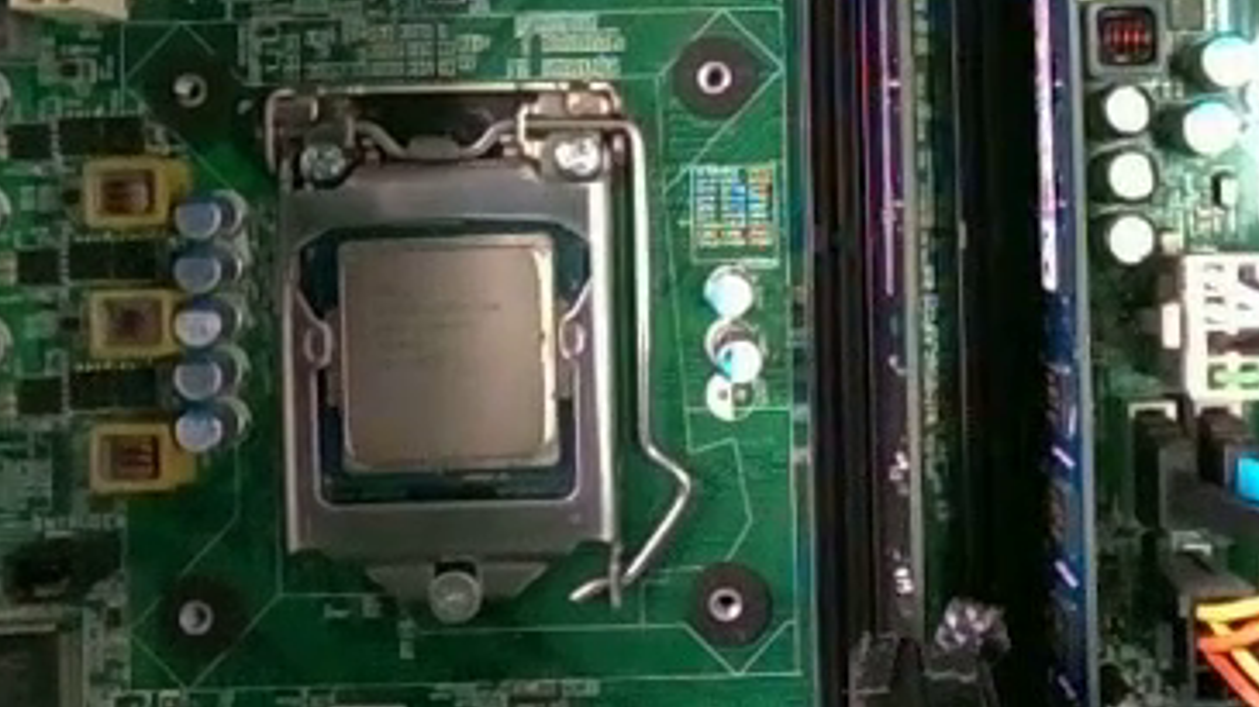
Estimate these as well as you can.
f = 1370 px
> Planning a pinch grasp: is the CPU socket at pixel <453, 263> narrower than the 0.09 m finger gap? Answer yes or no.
yes
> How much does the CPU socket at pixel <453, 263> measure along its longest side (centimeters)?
7.3 cm
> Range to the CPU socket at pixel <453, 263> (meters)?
0.190 m
